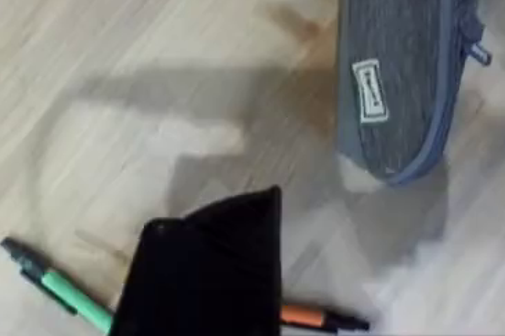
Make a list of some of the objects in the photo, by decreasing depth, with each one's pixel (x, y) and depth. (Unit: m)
- orange pen: [295, 315], 0.335 m
- green pen: [35, 268], 0.312 m

